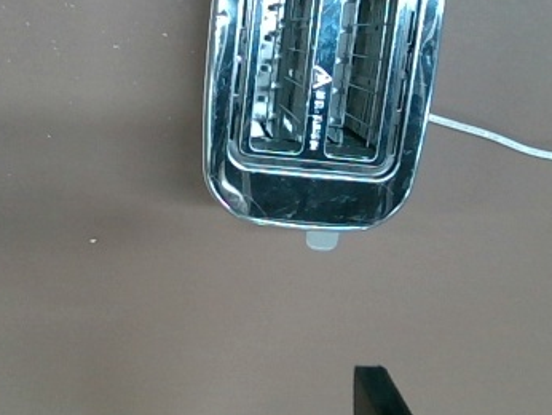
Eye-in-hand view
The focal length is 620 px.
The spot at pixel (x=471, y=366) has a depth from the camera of 0.70 m.
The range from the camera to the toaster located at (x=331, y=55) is 0.42 m.
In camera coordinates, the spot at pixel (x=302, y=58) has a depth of 0.42 m.
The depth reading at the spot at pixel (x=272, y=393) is 0.68 m.
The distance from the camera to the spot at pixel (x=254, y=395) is 0.68 m.
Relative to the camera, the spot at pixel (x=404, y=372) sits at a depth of 0.69 m.
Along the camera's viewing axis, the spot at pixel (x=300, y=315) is 0.66 m out.
